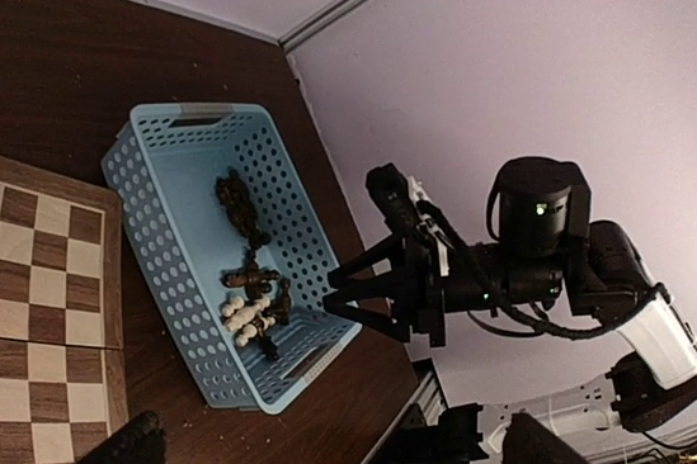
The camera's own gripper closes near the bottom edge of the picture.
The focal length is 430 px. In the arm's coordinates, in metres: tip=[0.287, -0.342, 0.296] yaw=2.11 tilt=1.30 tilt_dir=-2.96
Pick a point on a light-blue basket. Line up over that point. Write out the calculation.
Light-blue basket: at (169, 156)
Spot straight below the gripper: (37, 446)
Error right in the image ~ 0.039 m
Error up in the image ~ 0.330 m
Image right, in the arm's axes = (cos(yaw), sin(yaw)) = (cos(2.11), sin(2.11)) = (-0.513, 0.858)
Image up, in the arm's axes = (-sin(yaw), cos(yaw)) = (-0.858, -0.513)
Move = error right * image right + error up * image up = 0.039 * (-0.513, 0.858) + 0.330 * (-0.858, -0.513) = (-0.303, -0.136) m
Goal = tip + move = (0.287, -0.342) + (-0.303, -0.136) = (-0.016, -0.478) m
Distance to move = sqrt((-0.303)**2 + (-0.136)**2) = 0.332 m
Lined up already (within 0.02 m)? 0.332 >= 0.02, so no
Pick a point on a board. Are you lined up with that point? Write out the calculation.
Board: at (17, 240)
Spot straight below the gripper: (37, 446)
Error right in the image ~ -0.066 m
Error up in the image ~ 0.137 m
Image right, in the arm's axes = (cos(yaw), sin(yaw)) = (cos(2.11), sin(2.11)) = (-0.513, 0.858)
Image up, in the arm's axes = (-sin(yaw), cos(yaw)) = (-0.858, -0.513)
Move = error right * image right + error up * image up = -0.066 * (-0.513, 0.858) + 0.137 * (-0.858, -0.513) = (-0.084, -0.127) m
Goal = tip + move = (0.287, -0.342) + (-0.084, -0.127) = (0.203, -0.469) m
Distance to move = sqrt((-0.084)**2 + (-0.127)**2) = 0.152 m
Lined up (within 0.02 m)? 0.152 >= 0.02, so no
